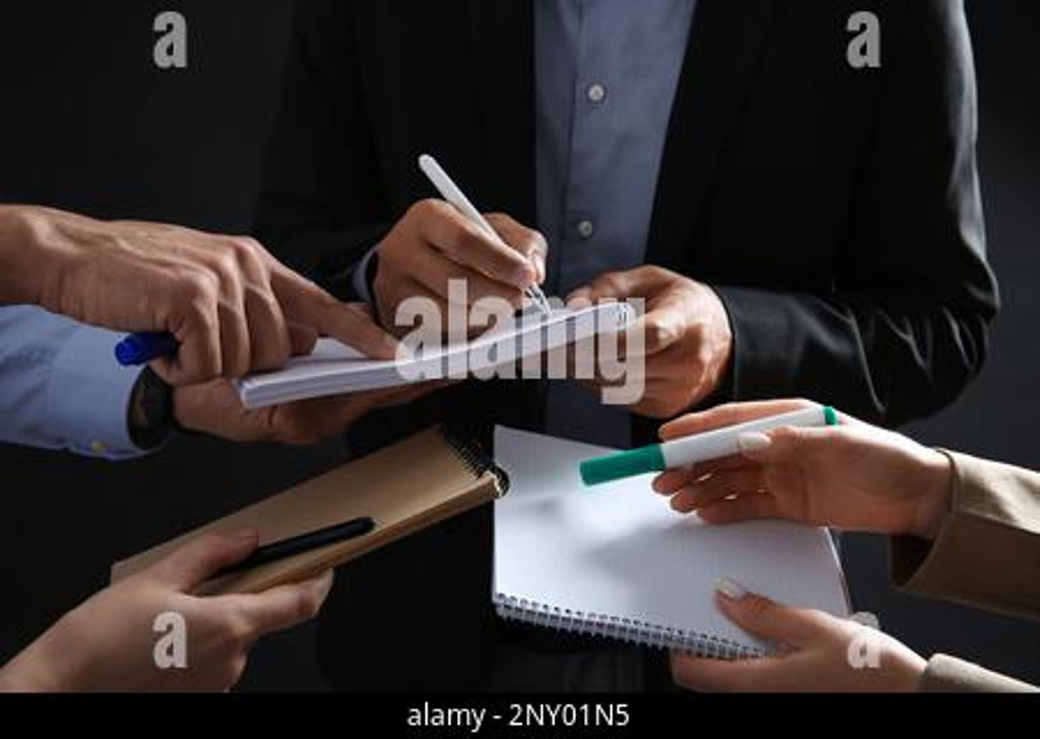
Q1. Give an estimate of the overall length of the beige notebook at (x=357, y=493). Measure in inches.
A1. 6.9 in

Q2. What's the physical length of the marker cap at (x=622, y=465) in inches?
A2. 1.4 in

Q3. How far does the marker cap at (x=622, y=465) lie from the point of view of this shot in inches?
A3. 27.1 in

